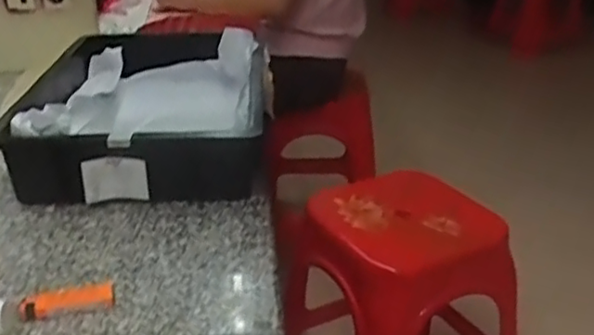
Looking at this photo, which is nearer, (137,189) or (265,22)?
(137,189)

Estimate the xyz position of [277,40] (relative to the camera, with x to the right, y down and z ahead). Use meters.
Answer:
(-0.050, -0.316, 1.614)

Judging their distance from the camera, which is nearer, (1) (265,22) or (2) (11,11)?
(2) (11,11)

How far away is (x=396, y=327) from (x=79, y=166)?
2.475ft

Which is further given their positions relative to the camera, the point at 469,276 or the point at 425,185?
the point at 425,185

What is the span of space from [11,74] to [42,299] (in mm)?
716

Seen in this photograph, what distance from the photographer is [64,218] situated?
0.716 m

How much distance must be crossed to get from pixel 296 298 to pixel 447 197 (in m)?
0.375

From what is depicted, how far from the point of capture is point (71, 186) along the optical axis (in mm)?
717

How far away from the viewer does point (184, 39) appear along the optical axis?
1075 millimetres

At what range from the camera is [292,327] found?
4.522ft

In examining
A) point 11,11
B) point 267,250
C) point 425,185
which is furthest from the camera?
point 425,185

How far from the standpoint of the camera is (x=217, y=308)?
577mm

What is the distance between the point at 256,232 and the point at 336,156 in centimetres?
143.3

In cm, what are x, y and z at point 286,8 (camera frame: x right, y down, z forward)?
(-2.4, -35.6, 146.1)

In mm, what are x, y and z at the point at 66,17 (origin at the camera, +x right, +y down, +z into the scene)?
(-413, -269, 1146)

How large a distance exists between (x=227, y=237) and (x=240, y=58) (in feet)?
1.307

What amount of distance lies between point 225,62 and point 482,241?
1.932ft

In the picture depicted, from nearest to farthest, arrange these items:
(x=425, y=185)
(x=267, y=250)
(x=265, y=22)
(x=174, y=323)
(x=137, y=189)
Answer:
1. (x=174, y=323)
2. (x=267, y=250)
3. (x=137, y=189)
4. (x=425, y=185)
5. (x=265, y=22)

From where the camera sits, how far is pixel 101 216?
71.5 centimetres

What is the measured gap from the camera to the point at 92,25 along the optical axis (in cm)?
116.2

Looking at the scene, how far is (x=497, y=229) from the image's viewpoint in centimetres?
121.4

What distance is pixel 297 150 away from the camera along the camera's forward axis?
2161 millimetres
